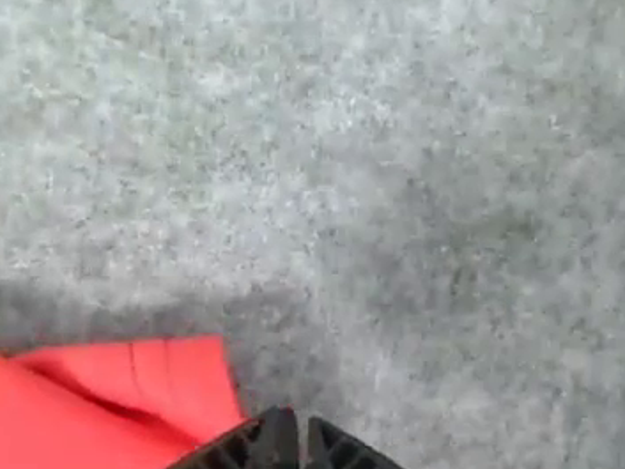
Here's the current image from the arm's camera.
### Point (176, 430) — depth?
~14.1 centimeters

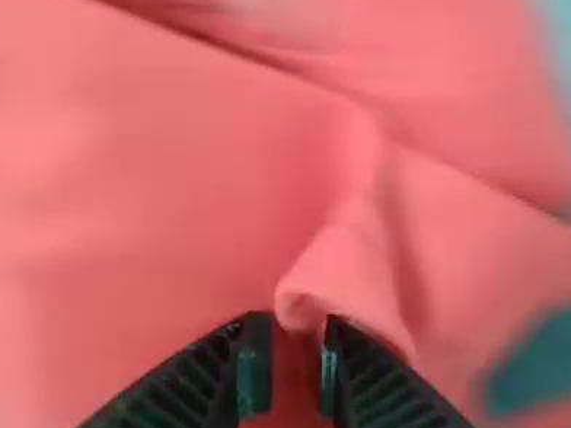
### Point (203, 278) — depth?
~12.8 centimeters

